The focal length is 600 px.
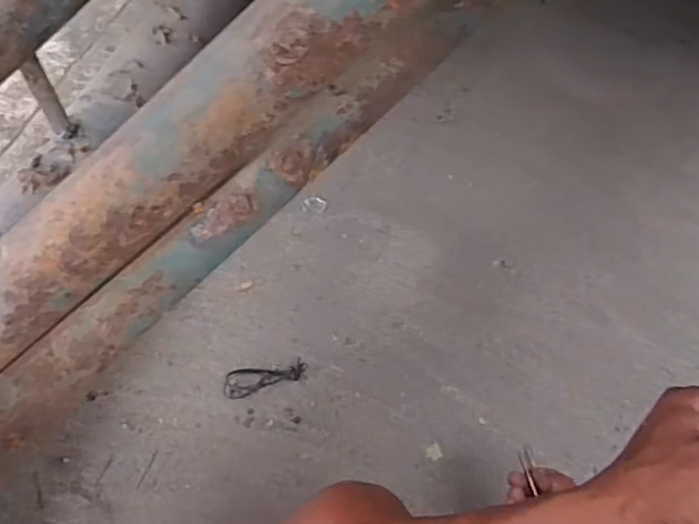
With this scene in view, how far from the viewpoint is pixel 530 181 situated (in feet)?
3.42

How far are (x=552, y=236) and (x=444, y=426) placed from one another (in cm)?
37.5

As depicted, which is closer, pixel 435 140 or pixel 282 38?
pixel 282 38

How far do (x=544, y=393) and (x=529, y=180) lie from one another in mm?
390

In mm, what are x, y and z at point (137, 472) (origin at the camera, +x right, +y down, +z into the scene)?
(-265, 262, 752)

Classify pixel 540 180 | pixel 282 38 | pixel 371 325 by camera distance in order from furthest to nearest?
pixel 540 180, pixel 371 325, pixel 282 38

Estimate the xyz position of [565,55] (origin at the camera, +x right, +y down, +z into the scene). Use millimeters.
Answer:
(466, -445, 1302)

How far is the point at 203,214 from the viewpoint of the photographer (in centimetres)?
62.1

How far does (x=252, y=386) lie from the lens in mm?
815

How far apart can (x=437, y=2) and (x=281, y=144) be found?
344 millimetres

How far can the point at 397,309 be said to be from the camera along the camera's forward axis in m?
0.90

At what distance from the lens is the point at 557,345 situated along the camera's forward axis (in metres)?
0.87

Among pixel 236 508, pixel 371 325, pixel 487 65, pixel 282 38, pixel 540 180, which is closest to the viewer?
pixel 282 38

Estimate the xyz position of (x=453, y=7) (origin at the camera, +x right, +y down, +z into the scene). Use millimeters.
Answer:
(136, -334, 793)

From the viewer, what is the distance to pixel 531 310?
90.2 centimetres

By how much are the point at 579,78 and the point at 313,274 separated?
0.78 meters

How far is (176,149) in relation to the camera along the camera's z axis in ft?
1.09

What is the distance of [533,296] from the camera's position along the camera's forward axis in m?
0.92

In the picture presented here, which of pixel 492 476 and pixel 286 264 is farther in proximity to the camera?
pixel 286 264

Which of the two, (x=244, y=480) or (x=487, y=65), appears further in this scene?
(x=487, y=65)

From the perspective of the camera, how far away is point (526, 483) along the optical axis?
62.7 cm

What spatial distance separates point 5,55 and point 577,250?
81.9 centimetres

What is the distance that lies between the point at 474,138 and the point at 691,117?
0.48m
